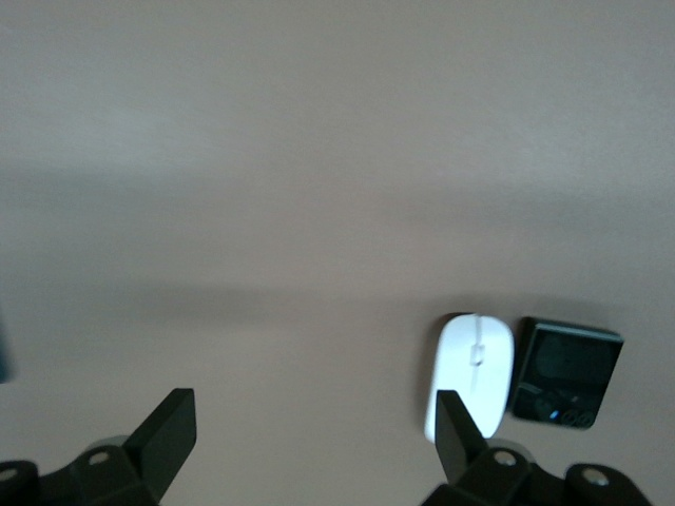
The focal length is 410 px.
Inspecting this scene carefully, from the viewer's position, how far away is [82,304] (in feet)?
1.023

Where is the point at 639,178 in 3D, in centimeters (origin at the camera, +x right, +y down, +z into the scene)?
(22.1, -5.8, 29.9)

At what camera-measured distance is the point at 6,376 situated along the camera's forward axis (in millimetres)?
323

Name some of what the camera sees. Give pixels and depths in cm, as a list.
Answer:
- mouse (471, 374): 30.7 cm

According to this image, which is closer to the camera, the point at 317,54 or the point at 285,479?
the point at 317,54

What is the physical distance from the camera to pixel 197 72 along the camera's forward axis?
11.01 inches

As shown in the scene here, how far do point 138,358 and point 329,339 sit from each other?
152mm

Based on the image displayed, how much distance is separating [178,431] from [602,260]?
0.315 m

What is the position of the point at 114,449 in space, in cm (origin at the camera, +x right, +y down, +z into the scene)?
(-6.0, 5.1, 10.8)

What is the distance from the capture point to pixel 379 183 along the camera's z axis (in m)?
0.297

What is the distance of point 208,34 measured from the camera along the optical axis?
0.275 meters

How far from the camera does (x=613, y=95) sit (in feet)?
0.941

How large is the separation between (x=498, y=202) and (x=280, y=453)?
267 mm

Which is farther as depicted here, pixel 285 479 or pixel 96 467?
pixel 285 479

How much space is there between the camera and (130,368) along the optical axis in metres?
0.323

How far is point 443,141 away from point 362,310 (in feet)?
0.454

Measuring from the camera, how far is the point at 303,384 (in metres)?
0.328

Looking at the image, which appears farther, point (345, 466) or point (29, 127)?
point (345, 466)
